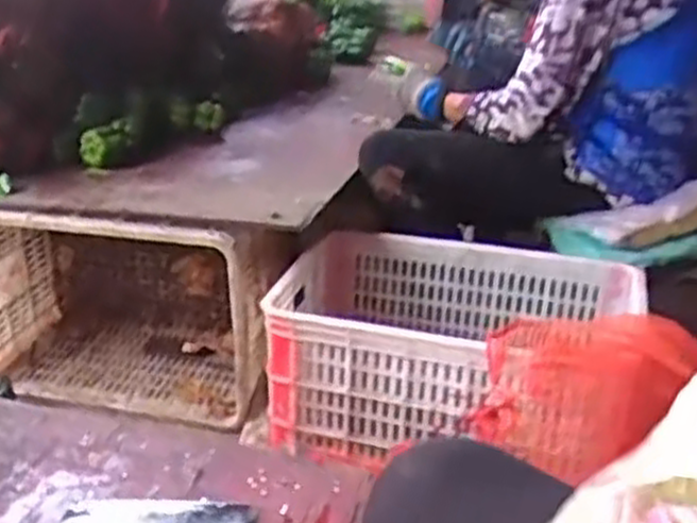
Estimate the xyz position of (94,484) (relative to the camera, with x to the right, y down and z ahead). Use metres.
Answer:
(-0.221, 0.194, 0.711)

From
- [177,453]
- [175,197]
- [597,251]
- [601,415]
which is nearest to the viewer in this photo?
[177,453]

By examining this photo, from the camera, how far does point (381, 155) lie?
1.525m

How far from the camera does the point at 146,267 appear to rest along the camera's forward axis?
1.594m

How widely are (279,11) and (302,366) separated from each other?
1.374 metres

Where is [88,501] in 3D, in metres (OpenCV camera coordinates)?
(-0.218, 0.202, 0.687)

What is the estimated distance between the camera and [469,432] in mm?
1142

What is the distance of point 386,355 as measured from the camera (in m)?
1.152

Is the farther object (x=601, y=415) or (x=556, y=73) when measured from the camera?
(x=556, y=73)

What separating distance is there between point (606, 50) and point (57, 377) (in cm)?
114.7

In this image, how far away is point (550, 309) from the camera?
1.458m

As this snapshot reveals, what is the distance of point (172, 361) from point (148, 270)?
7.74 inches

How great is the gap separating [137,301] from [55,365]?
20.0 centimetres

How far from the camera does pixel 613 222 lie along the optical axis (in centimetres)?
151.8

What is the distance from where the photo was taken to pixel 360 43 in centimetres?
288.2

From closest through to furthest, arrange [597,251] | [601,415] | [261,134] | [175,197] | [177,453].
1. [177,453]
2. [601,415]
3. [175,197]
4. [597,251]
5. [261,134]

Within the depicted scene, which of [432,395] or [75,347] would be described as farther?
[75,347]

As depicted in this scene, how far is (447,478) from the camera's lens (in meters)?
0.536

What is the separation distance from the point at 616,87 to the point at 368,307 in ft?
1.969

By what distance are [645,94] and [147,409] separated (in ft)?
3.399

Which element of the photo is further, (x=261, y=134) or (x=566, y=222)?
(x=261, y=134)

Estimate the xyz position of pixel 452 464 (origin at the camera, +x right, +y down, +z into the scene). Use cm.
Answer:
(6.4, 12.7, 53.9)

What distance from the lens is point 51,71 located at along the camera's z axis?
4.843 ft
